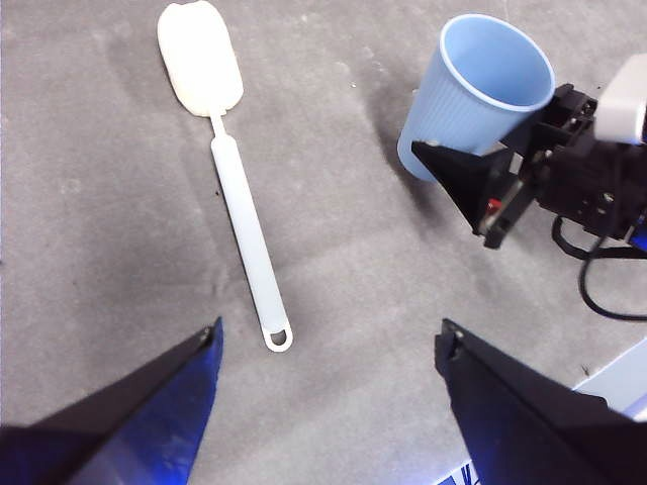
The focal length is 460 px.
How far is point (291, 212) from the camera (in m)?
0.36
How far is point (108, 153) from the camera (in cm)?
34.5
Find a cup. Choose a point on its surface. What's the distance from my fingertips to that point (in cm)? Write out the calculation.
Where the fingertips would meet: at (331, 335), depth ≈ 13.3 cm
Cup: at (488, 78), depth ≈ 35.5 cm
Forward = object depth − fingertip depth = 35.5 − 13.3 = 22.2 cm
Right of the fingertips ≈ 12.1 cm
Down from the fingertips ≈ -15.4 cm
Distance = √(forward² + right² + down²) = √(22.2² + 12.1² + (-15.4)²) = 29.6 cm
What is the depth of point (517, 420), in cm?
8.7
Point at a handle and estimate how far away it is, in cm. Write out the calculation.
Pixel: (257, 263)
Edges: (220, 131), (282, 351)
Size in pixels = √((282 − 220)² + (351 − 131)²) = 229 px
True size ≈ 17.4 cm
Depth = focal length × true size / size in pixels = 460 × 17.4 / 229 = 35.0 cm
